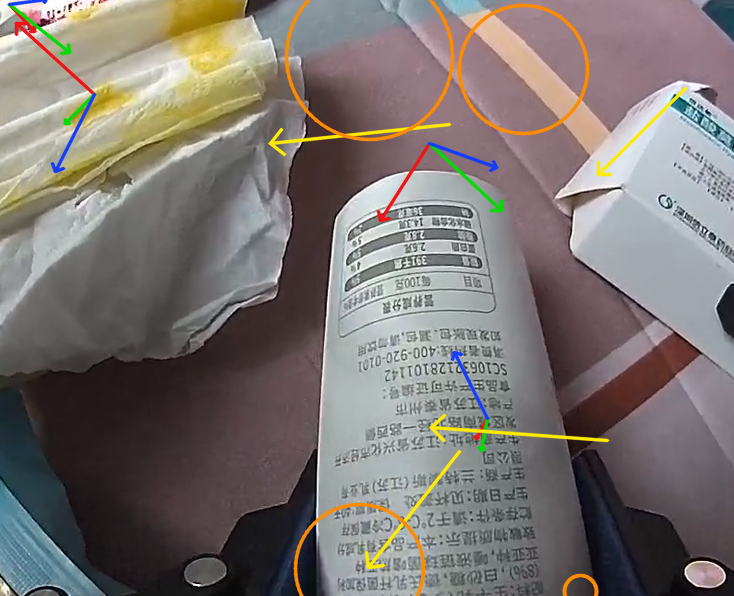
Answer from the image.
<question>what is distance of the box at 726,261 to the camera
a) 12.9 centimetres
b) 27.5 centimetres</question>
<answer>a</answer>
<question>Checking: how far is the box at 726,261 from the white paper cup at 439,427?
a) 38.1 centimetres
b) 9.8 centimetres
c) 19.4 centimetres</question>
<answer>b</answer>
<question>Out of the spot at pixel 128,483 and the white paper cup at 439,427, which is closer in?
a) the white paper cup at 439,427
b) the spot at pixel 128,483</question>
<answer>a</answer>
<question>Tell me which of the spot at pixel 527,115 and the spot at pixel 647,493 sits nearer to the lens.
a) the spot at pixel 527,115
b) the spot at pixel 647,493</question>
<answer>b</answer>
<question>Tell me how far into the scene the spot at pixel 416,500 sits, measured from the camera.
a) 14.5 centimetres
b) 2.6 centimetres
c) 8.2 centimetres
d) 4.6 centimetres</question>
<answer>c</answer>
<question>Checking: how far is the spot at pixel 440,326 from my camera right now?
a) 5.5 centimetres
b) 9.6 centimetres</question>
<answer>b</answer>
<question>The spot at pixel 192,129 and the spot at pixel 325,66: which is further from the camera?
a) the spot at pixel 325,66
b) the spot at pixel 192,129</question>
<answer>a</answer>
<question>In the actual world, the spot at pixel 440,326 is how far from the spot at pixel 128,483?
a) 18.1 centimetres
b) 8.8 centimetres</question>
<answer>b</answer>
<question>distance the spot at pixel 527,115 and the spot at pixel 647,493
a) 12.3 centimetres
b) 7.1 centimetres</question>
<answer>a</answer>
